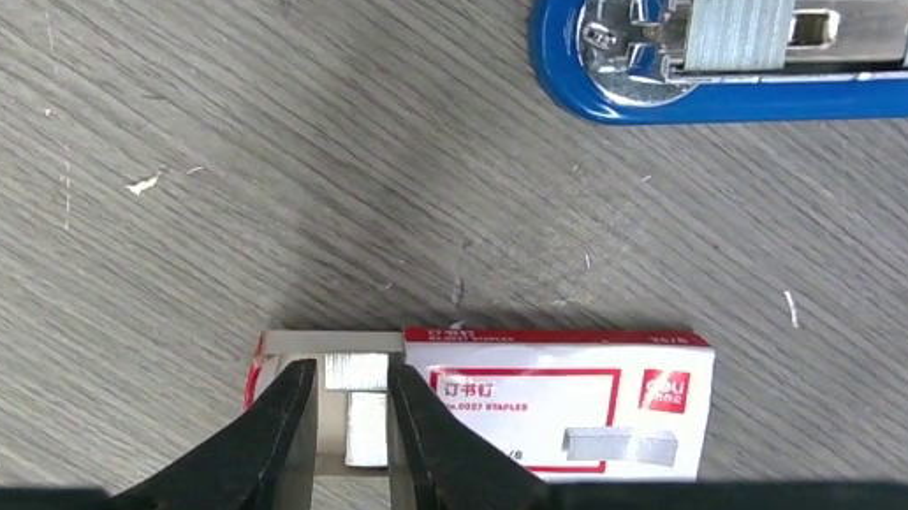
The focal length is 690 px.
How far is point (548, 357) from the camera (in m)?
0.151
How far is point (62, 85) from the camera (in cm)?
15.0
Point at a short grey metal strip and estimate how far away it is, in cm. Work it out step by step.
Pixel: (739, 32)
Edge pixels: (688, 30), (789, 30)
Apparent span = 789 - 688 = 101 px
Actual span ~ 1.6 cm
Depth = focal length * actual span / apparent span = 690 * 1.6 / 101 = 10.9 cm
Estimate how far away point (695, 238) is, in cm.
15.3
